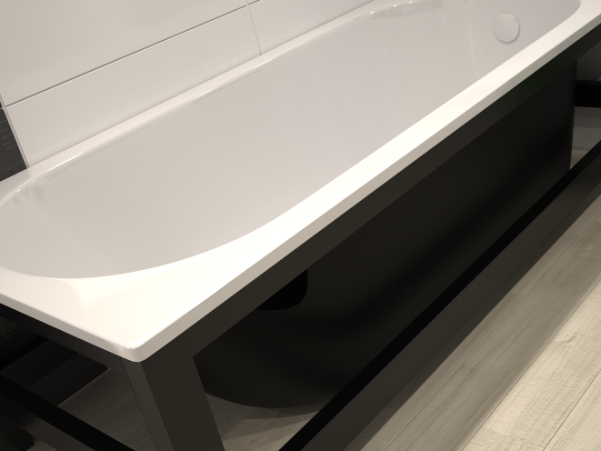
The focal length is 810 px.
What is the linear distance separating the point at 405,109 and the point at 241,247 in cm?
173

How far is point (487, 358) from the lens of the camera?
2089 millimetres

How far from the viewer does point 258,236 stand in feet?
4.85

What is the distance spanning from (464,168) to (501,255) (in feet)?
0.82

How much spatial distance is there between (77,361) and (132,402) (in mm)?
215

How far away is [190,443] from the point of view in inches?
53.9

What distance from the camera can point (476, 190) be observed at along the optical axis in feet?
6.92

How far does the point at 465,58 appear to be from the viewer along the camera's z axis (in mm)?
2978

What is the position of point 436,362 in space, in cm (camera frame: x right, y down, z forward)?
(36, 36, 213)

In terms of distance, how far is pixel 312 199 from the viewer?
157 centimetres

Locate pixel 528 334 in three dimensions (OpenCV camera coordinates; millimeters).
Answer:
(608, 289, 2138)

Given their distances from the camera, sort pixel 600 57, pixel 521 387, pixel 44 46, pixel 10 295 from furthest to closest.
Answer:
pixel 600 57
pixel 44 46
pixel 521 387
pixel 10 295

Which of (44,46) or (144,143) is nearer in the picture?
(44,46)

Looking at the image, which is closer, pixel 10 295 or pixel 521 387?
pixel 10 295

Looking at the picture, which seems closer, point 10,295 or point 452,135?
point 10,295

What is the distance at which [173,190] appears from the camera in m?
2.37

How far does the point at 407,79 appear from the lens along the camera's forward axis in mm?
3013

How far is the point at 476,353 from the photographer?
2119 mm

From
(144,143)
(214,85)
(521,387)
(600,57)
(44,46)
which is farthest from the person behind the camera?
(600,57)

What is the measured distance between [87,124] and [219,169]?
425 mm

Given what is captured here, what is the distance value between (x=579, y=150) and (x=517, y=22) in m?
0.58

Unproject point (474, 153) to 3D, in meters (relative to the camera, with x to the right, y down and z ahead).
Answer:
(0.45, -0.19, 2.05)

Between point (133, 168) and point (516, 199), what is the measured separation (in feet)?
3.60
